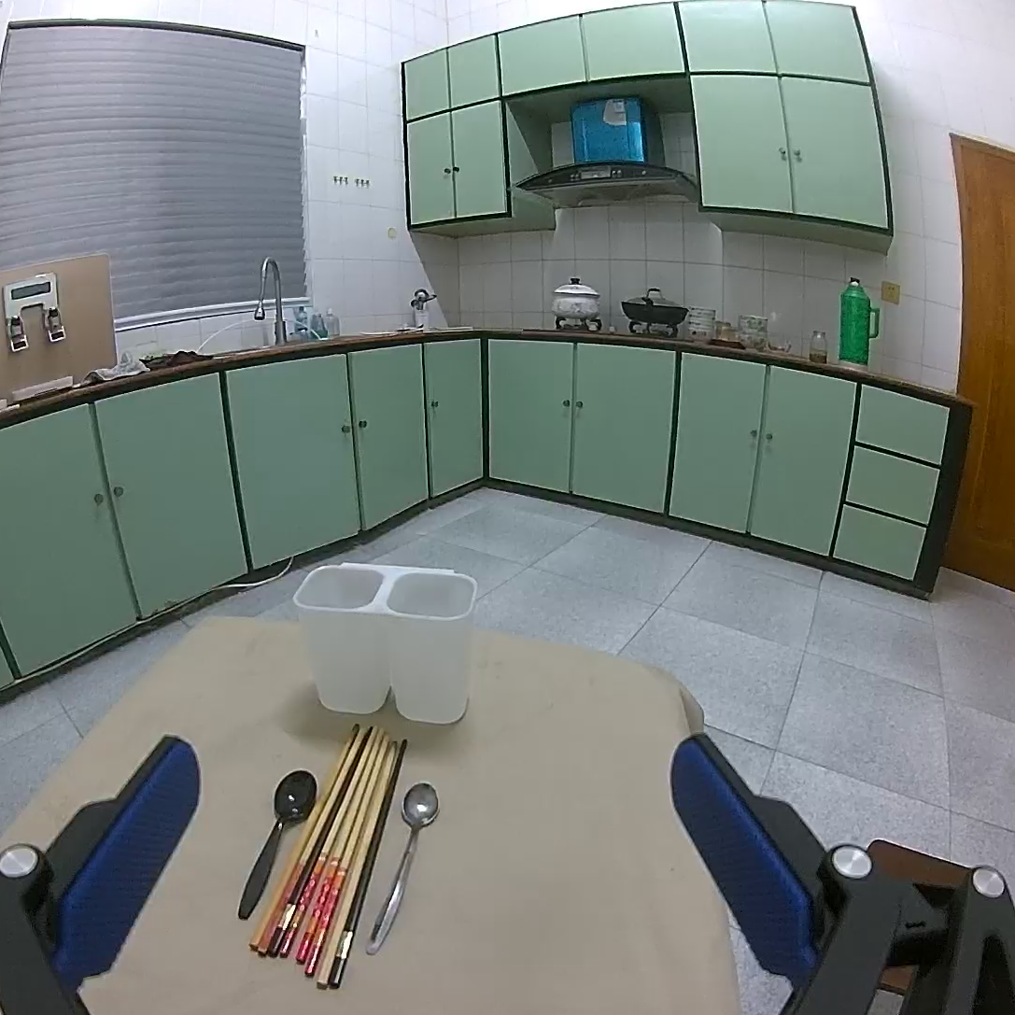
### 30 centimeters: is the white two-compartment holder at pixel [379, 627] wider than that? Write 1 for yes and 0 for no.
0

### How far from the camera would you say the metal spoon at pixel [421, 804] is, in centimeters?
Roughly 42.1 centimeters.

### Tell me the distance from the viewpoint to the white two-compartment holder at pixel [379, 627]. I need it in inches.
Roughly 18.4 inches.

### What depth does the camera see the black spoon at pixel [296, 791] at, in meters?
Roughly 0.427 meters.

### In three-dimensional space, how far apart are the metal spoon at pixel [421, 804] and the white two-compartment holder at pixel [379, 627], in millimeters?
Roughly 147 millimeters.

